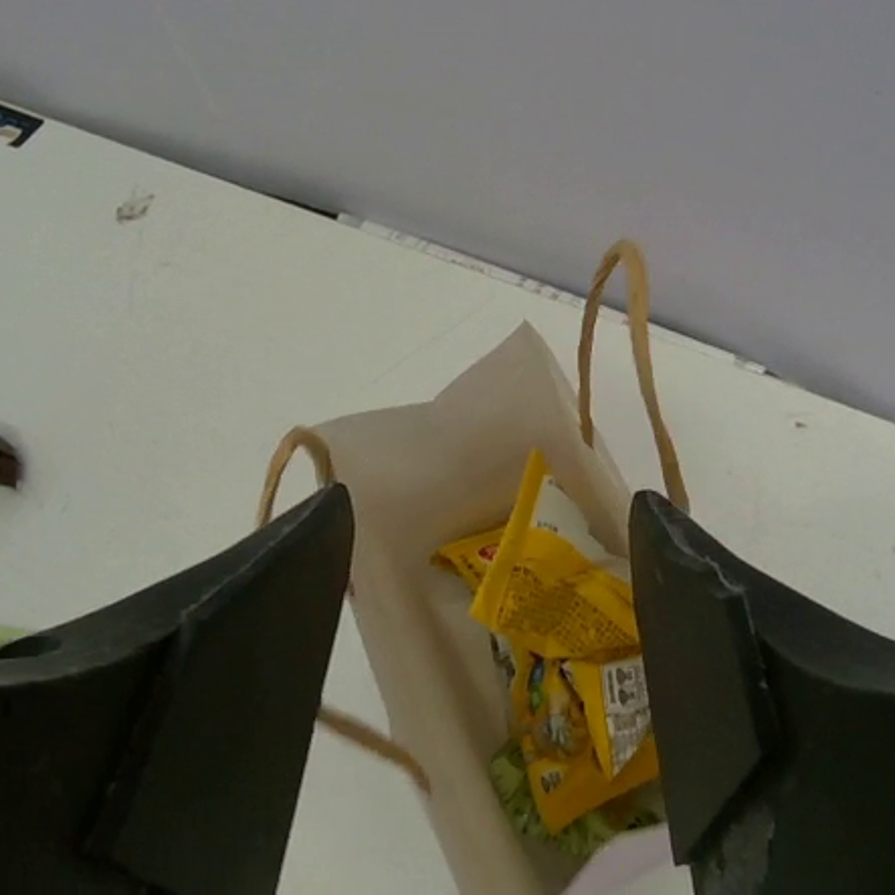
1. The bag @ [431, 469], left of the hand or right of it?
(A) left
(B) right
A
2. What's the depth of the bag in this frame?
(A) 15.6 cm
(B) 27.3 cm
B
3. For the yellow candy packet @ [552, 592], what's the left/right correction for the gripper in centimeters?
Right by 1.6 cm
